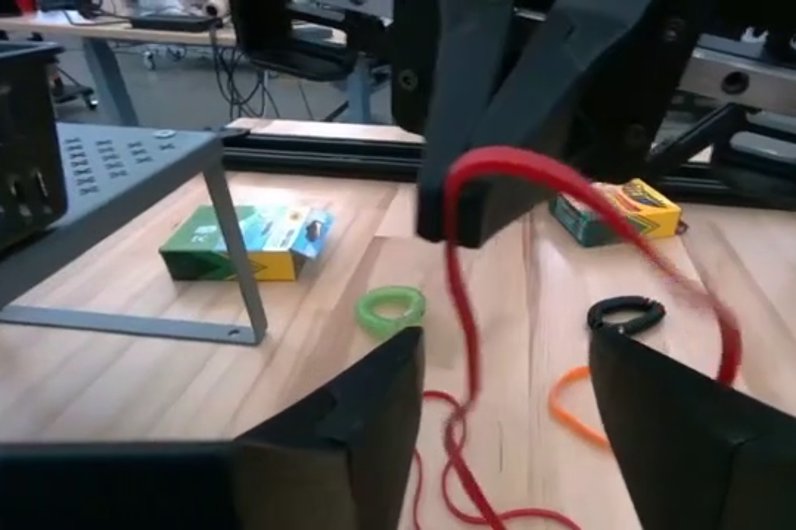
From the camera's perspective, does the yellow Crayola box near x=650, y=212 sit right or left of the hand? right
To get to the yellow-green crayon box near x=283, y=230 in this view, which way must the yellow Crayola box near x=650, y=212 slide, left or right? left
